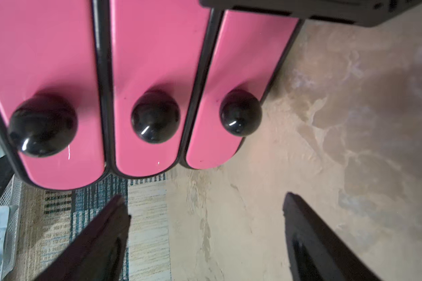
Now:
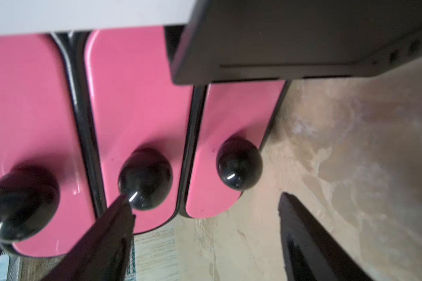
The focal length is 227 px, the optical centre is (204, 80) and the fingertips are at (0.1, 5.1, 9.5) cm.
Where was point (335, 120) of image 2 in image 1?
[333, 72]
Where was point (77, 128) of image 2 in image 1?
[96, 61]
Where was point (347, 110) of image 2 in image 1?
[345, 61]
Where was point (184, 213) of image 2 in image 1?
[184, 163]
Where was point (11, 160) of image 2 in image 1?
[33, 86]
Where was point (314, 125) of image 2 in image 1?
[313, 78]
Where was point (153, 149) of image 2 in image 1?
[164, 91]
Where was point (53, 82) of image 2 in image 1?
[79, 10]
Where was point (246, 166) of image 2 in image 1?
[246, 116]
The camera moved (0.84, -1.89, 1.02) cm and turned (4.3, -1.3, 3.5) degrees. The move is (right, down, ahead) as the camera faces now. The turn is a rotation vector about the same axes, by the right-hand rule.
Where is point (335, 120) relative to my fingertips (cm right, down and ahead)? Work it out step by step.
Match in image 1: (333, 72)
Lens distortion: small
Without the rotation = (333, 72) rotated by (-4.3, 1.3, -3.5) degrees = (340, 81)
Disparity in y = 81 - 120 = -39 px
Pixels from centre = 81 - 80 = 1 px
Depth = (focal length × move down - pixels from centre × move ahead) / disparity = (227 × (-1.89) - 1 × 1.02) / (-39) = (-429.03 - 1.02) / (-39) = -430.05 / (-39) = 11.0 cm
Right of the camera = (x - centre x) × depth / focal length = (335 - 204) × 11.0 / 227 = 6.3 cm
Down from the camera = (y - centre y) × depth / focal length = (120 - 80) × 11.0 / 227 = 1.9 cm
From the fingertips = (right, down, depth) - fingertips = (6.3, 1.9, 11.0) - (0.1, 5.1, 9.5) = (6.2, -3.2, 1.5) cm
Between the fingers? no
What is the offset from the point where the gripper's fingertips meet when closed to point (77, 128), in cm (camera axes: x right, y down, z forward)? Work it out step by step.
Match in image 1: (96, 61)
Lens distortion: small, but non-square pixels can throw off triangulation
Estimated depth ≈ 11.4 cm
Right of the camera ≈ -6.4 cm
Down from the camera ≈ 2.2 cm
From the fingertips = (right, down, depth) - fingertips = (-6.4, 2.2, 11.4) - (0.1, 5.1, 9.5) = (-6.5, -2.9, 1.9) cm
Between the fingers? no
